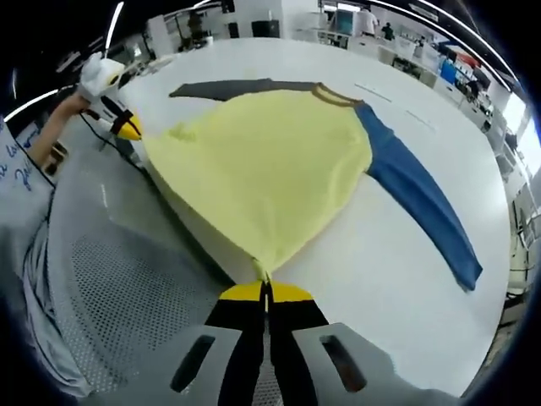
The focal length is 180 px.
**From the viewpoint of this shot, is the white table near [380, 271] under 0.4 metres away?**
Yes.

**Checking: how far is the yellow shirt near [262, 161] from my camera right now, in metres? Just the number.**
0.258

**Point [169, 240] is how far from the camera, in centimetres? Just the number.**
22.0

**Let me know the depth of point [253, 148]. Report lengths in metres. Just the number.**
0.273

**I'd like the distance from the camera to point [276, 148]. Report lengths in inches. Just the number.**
10.6

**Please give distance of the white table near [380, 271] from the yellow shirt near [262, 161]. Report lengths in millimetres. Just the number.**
220

